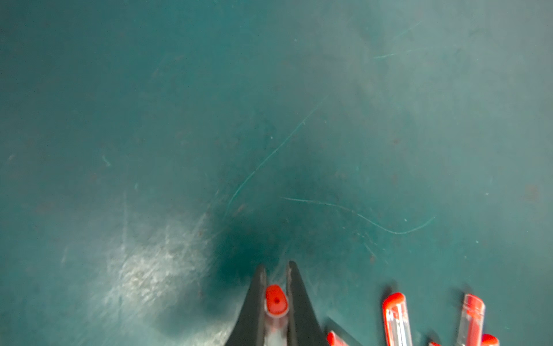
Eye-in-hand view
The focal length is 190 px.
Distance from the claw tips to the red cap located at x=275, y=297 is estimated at two centimetres.
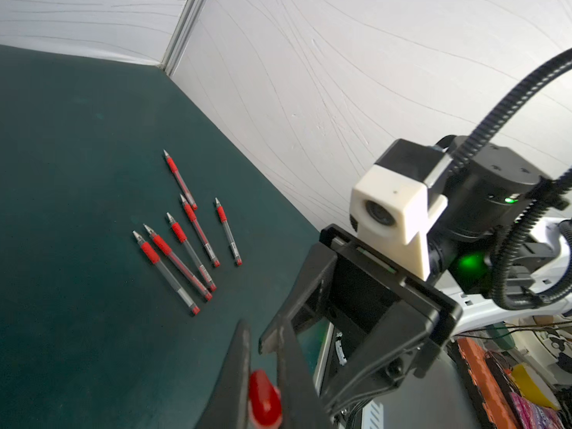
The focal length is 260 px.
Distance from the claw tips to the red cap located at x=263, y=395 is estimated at two centimetres.
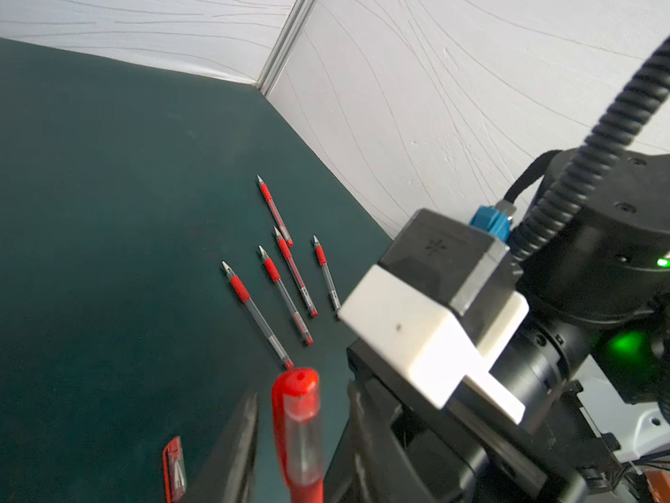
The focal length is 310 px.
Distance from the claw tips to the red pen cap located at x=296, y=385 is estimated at two centimetres.
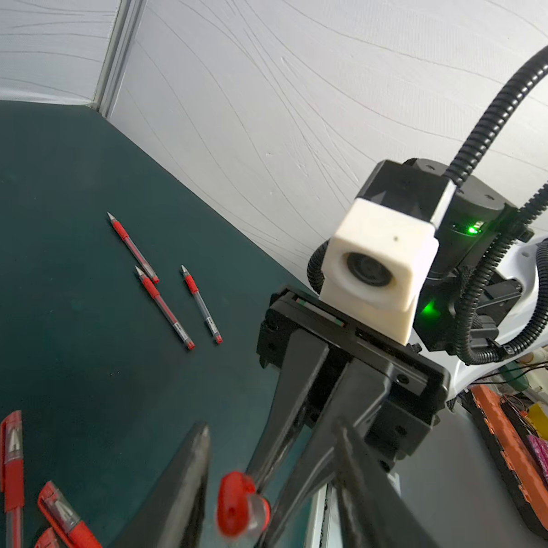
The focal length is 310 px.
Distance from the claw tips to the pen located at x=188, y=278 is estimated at thirty-nine centimetres.
